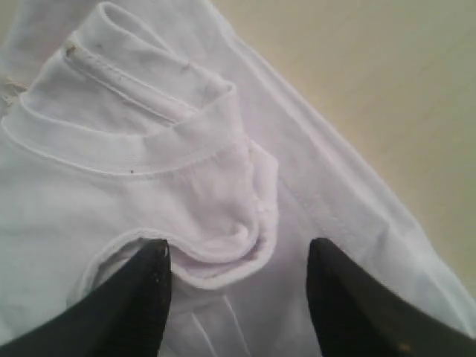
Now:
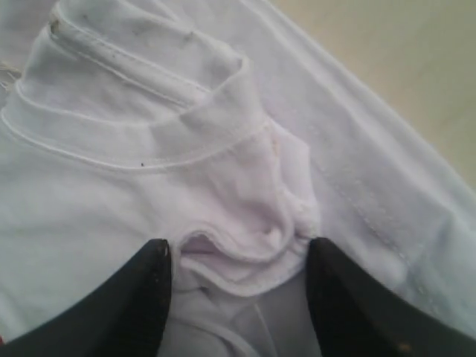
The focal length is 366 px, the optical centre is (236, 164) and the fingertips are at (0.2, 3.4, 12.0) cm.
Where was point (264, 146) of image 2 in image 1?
[242, 153]
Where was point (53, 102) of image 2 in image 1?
[54, 114]
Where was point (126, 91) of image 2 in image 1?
[125, 108]
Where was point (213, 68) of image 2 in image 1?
[205, 91]
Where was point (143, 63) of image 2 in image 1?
[144, 86]
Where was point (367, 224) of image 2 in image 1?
[322, 231]
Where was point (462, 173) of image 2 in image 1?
[397, 190]
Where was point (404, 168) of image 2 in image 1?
[353, 185]
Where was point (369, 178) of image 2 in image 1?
[325, 193]
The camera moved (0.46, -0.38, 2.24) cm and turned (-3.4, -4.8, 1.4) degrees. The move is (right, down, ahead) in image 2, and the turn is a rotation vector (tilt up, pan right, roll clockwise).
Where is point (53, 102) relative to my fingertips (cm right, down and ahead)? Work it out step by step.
Same point in image 1: (54, 114)
Lens distortion: small
With the camera's turn undone = (54, 114) rotated by (3.4, 4.8, -1.4) degrees = (88, 98)
Disparity in x = 88 − 53 = 35 px
Pixels from centre = 88 − 236 = -148 px
Depth = (focal length × move right − pixels from centre × move ahead) / disparity = (366 × 0.46 − (-148) × 2.24) / 35 = (168.36 − (-331.52)) / 35 = 499.88 / 35 = 14.3 cm
Right of the camera = (x − centre x) × depth / focal length = (53 − 236) × 14.3 / 366 = -7.2 cm
Down from the camera = (y − centre y) × depth / focal length = (102 − 164) × 14.3 / 366 = -2.4 cm
From the fingertips = (right, down, depth) − fingertips = (-7.2, -2.4, 14.3) − (0.2, 3.4, 12.0) = (-7.4, -5.8, 2.3) cm
Between the fingers? no
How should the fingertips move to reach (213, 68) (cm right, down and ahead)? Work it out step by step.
Same point in image 1: (205, 91)
Lens distortion: small, but the shift is too small to rely on once the turn is undone
Estimated depth ≈ 12.8 cm
Right of the camera = (x − centre x) × depth / focal length = (213 − 236) × 12.8 / 366 = -0.8 cm
Down from the camera = (y − centre y) × depth / focal length = (68 − 164) × 12.8 / 366 = -3.4 cm
From the fingertips = (right, down, depth) − fingertips = (-0.8, -3.4, 12.8) − (0.2, 3.4, 12.0) = (-1.0, -6.8, 0.8) cm
Between the fingers? no
